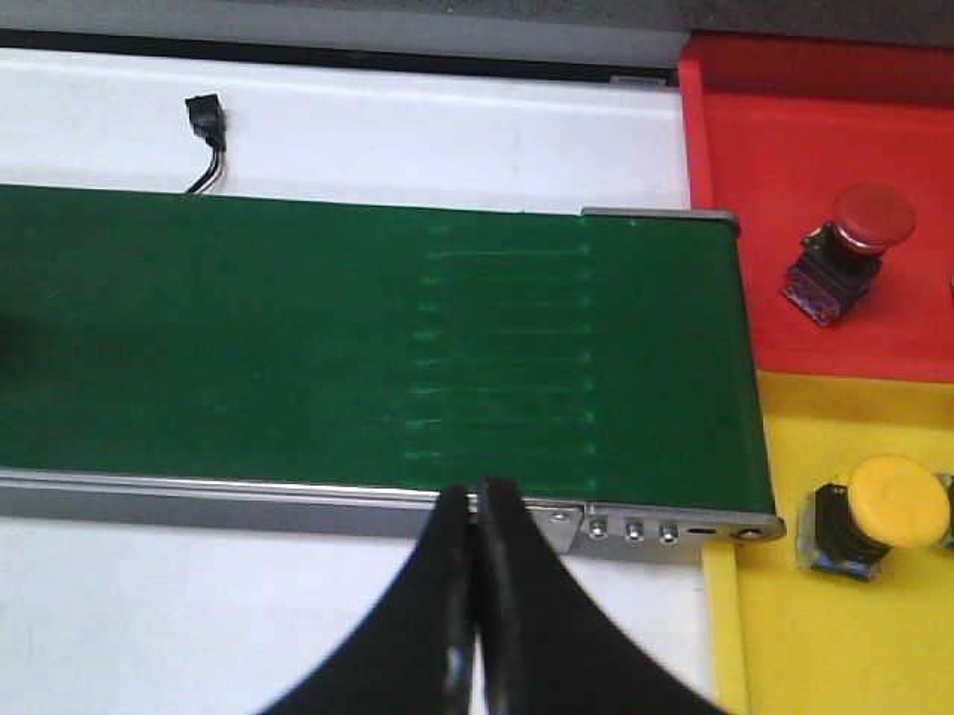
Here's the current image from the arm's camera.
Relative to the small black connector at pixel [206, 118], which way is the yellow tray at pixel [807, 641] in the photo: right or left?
right
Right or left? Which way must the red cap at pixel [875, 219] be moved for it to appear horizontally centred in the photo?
left
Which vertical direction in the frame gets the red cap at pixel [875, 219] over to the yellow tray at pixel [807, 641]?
down
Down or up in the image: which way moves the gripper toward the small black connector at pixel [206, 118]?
up
